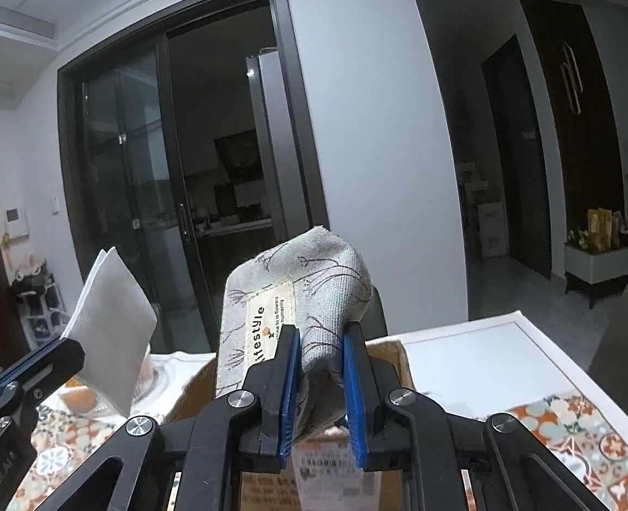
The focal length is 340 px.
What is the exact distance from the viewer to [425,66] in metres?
1.267

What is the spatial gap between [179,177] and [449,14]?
7.989ft

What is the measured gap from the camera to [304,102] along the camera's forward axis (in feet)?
4.558

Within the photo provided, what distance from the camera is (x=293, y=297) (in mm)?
148

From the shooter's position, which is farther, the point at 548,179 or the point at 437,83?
the point at 548,179

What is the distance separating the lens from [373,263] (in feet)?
4.898

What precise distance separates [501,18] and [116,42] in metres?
2.921

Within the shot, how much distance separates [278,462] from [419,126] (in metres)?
1.475

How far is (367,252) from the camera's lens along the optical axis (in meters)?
1.485

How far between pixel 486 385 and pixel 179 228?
1.624 metres

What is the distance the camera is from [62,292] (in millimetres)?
1820

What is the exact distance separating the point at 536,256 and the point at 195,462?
3322mm

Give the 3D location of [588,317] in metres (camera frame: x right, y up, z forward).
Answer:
(1.798, -0.424, 1.649)

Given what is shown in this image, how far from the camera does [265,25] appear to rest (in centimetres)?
166.5

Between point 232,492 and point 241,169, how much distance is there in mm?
3908

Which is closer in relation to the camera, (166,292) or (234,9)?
(234,9)

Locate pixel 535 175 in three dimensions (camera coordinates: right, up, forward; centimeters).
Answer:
(192.3, 68.3, 242.5)

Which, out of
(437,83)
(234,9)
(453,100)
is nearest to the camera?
(437,83)

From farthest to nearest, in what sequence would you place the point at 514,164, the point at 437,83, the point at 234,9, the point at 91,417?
1. the point at 514,164
2. the point at 234,9
3. the point at 437,83
4. the point at 91,417

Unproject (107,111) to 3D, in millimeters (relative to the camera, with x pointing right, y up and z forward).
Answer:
(-1255, 856, 1632)

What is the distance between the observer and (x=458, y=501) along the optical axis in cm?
4.8

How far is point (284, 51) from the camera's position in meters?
1.345

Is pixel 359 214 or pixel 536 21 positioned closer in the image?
pixel 359 214
